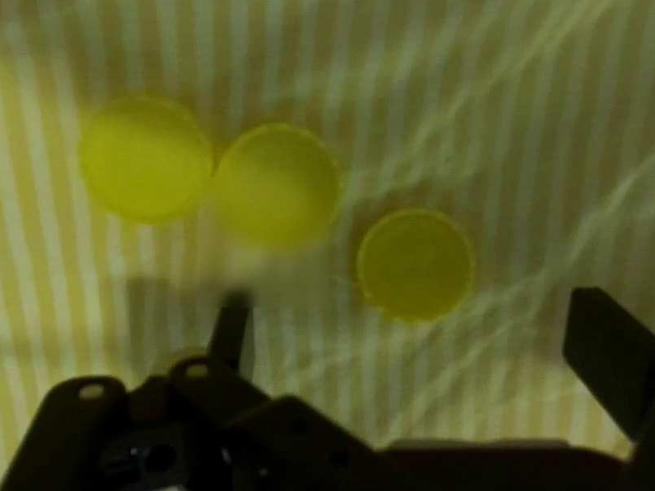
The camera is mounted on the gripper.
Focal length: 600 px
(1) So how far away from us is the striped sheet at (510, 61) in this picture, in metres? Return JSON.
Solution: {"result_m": 0.15}
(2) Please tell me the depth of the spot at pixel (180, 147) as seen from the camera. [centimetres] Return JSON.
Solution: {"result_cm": 14}
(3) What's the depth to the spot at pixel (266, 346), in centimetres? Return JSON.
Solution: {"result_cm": 17}
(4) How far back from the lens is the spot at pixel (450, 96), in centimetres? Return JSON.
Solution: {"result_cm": 15}
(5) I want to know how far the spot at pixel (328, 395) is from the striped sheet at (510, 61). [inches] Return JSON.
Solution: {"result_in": 4}
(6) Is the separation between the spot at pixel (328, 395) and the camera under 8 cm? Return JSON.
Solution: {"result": false}
